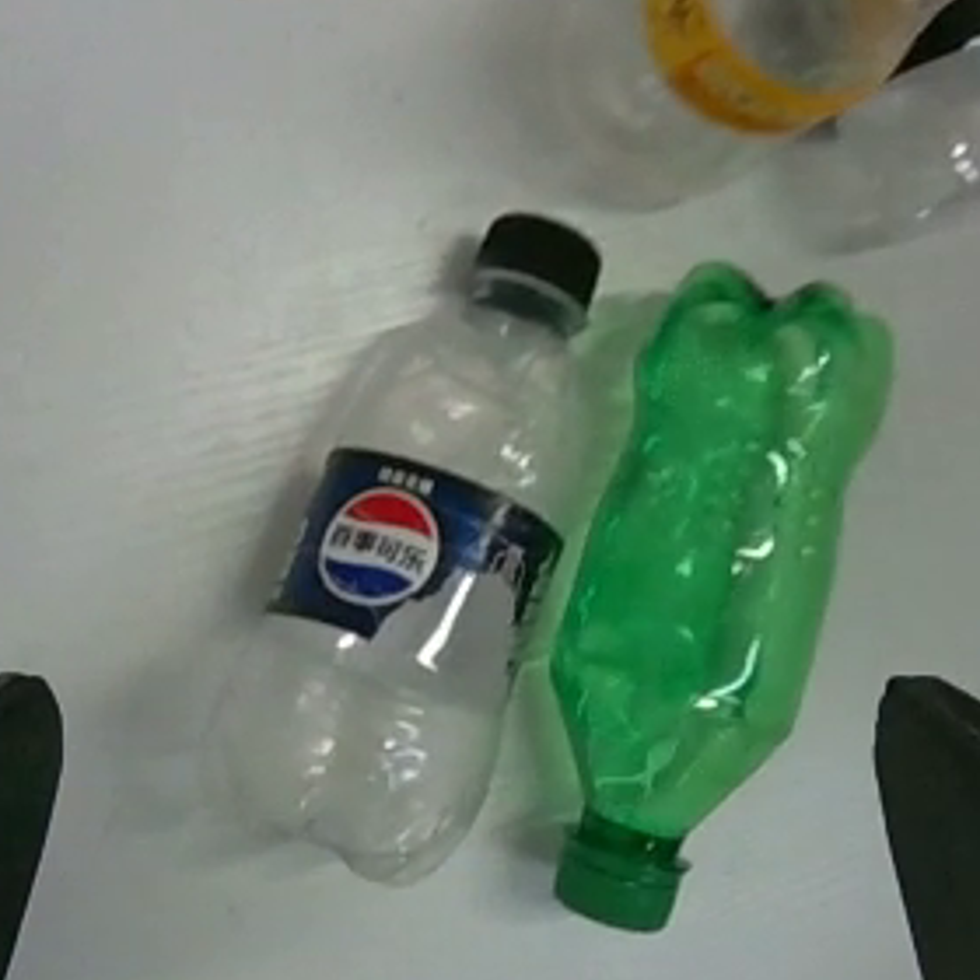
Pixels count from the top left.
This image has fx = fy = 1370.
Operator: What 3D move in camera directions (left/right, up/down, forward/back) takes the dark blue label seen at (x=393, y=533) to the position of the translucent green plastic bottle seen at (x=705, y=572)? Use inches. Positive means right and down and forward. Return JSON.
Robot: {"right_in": 2.7, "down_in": 0.3, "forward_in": 1.3}
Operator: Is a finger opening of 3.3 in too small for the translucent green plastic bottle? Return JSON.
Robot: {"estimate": false}
